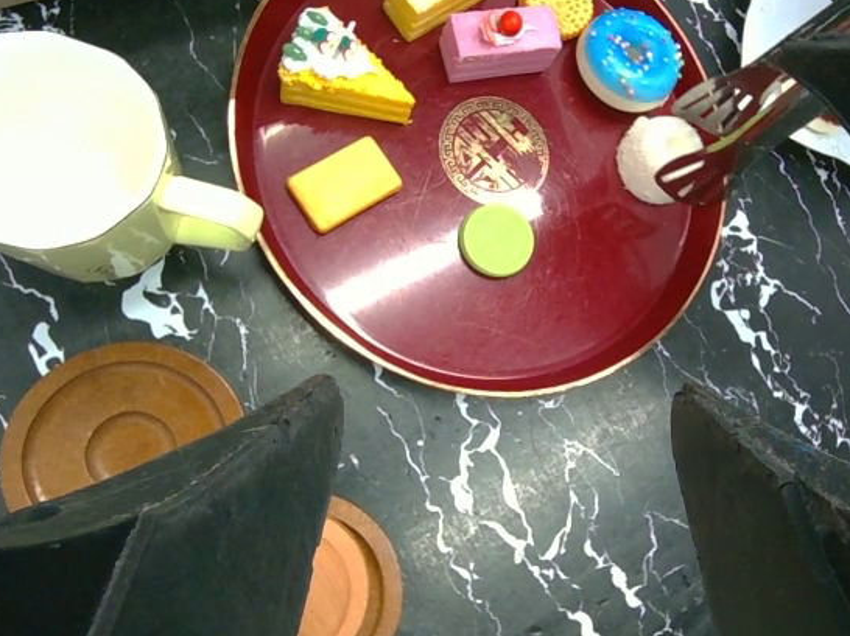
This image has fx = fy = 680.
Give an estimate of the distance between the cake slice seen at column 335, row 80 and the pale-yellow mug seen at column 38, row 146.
That's roughly 15.3 centimetres.
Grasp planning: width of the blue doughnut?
It's about 6.4 centimetres across.
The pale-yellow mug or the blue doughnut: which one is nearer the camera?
The pale-yellow mug is closer to the camera.
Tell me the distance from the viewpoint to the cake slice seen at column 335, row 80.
I'd estimate 35.7 centimetres.
